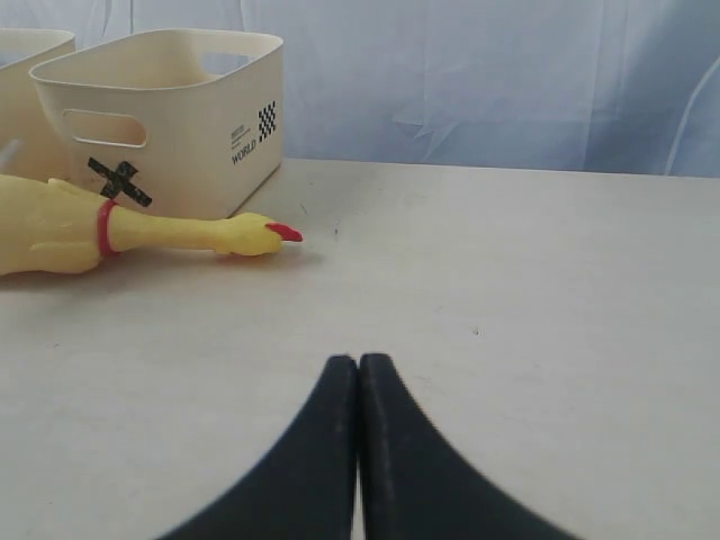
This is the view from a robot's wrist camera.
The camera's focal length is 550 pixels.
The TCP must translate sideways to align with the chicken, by 0.235 m to the left.
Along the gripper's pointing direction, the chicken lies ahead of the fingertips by 0.329 m.
